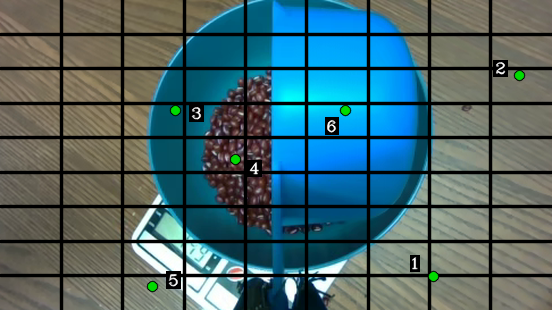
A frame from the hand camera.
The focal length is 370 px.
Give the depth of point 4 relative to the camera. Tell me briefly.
In camera coordinates, point 4 has a depth of 10.4 inches.

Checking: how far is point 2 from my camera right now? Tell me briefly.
Along the camera's viewing axis, point 2 is 12.0 inches out.

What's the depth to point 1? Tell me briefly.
Point 1 has a depth from the camera of 11.1 inches.

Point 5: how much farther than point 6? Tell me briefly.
Seen from the camera, point 5 lies further off than point 6 by about 8.5 inches.

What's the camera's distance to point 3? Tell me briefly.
The depth of point 3 is 9.8 inches.

